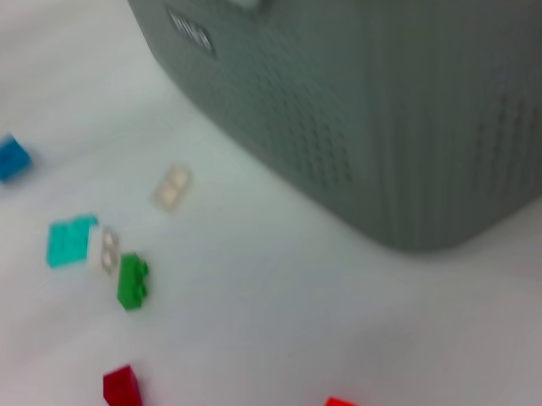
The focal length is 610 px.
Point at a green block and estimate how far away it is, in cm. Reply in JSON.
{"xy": [133, 292], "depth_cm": 36.5}
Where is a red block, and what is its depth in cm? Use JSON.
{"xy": [119, 383], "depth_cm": 32.6}
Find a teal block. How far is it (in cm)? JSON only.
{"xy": [67, 248], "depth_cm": 41.3}
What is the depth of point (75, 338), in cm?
37.0
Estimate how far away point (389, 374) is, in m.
0.304
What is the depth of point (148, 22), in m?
0.452
